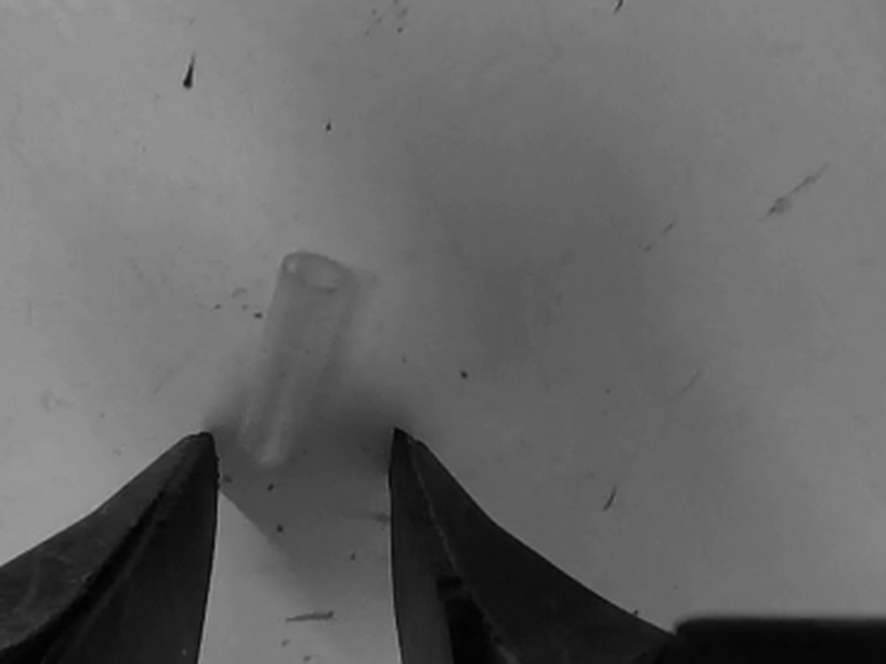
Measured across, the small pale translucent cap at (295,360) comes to 1 centimeter.
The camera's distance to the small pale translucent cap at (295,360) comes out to 14 centimeters.
